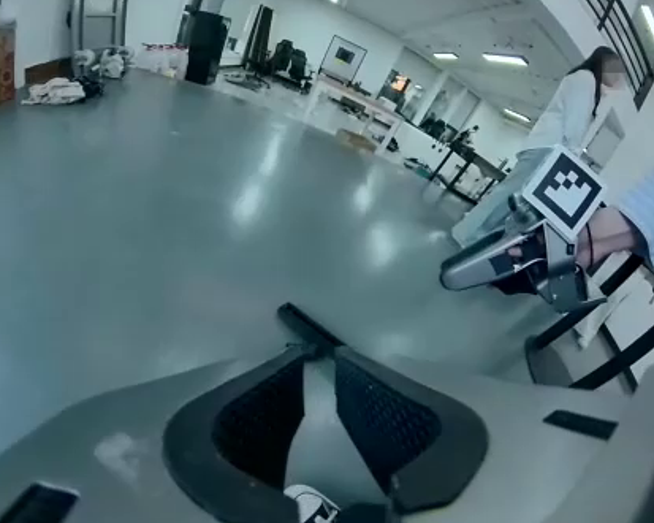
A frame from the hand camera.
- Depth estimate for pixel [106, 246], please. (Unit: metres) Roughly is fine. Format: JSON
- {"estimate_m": 0.49}
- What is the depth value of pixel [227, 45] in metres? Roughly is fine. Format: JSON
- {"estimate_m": 3.77}
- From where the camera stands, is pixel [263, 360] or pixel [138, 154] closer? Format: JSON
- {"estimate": "pixel [263, 360]"}
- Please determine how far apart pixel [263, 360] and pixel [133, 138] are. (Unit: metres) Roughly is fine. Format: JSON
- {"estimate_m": 1.11}
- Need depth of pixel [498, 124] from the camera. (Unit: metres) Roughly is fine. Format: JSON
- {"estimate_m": 6.31}
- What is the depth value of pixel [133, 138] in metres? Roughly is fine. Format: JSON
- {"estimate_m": 0.82}
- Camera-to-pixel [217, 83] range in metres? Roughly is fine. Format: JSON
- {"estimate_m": 2.95}
